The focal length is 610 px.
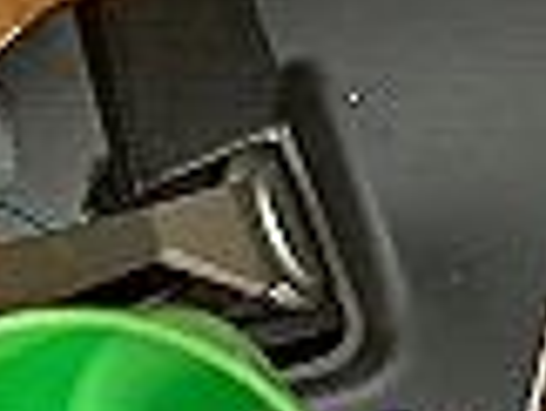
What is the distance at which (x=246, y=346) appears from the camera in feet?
0.529

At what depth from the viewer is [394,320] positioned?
1.427 feet

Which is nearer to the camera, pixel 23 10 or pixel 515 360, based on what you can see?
pixel 515 360

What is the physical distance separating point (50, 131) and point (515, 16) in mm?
435

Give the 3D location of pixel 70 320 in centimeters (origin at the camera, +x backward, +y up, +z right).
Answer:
(-12.9, -2.5, -4.4)

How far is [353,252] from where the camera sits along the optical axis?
1.432 ft

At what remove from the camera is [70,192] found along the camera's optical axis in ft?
1.951

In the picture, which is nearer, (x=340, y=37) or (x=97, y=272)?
(x=97, y=272)

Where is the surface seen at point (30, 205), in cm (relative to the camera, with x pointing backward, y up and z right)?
(-62.0, 0.0, -25.6)

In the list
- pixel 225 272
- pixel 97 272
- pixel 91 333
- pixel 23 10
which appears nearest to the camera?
pixel 91 333

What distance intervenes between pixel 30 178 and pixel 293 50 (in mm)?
321

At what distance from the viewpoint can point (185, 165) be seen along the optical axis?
0.534 meters

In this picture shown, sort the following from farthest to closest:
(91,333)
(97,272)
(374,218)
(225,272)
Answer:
(374,218) > (225,272) > (97,272) > (91,333)

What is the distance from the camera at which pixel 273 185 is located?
0.409 meters

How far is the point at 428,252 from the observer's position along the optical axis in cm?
43.5

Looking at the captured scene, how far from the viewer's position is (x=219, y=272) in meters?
0.354

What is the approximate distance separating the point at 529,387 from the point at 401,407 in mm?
82

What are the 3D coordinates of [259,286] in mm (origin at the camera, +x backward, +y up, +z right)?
(-377, -49, -9)

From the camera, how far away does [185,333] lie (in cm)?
13.2

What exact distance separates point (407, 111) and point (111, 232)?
24.4 cm

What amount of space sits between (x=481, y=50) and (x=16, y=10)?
825 mm

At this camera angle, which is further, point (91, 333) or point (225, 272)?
point (225, 272)
